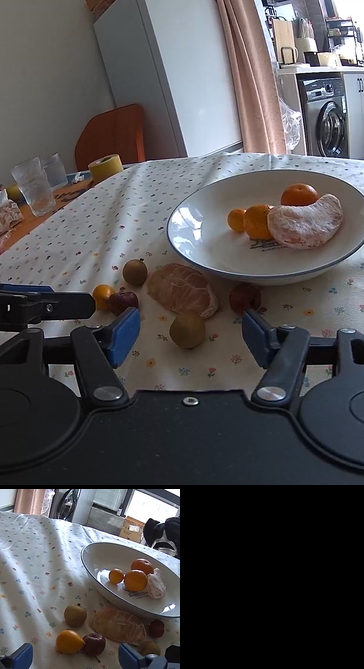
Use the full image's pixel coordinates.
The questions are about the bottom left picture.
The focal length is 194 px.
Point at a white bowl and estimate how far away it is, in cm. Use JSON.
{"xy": [178, 609], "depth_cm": 28.4}
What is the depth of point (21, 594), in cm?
23.6
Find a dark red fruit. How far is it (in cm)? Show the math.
Position in the image: (94, 644)
Opposite edges: (92, 656), (95, 633)
Apparent size = sqrt((95 - 92)^2 + (656 - 633)^2) = 23 px
True size ≈ 2.5 cm
Distance from the camera = focal length * true size / apparent size = 194 * 2.5 / 23 = 21.1 cm
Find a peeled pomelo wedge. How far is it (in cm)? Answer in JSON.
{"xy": [118, 626], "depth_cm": 23.0}
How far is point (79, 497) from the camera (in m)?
2.021
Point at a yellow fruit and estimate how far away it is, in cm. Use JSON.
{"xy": [69, 641], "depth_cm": 19.0}
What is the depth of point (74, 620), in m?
0.223
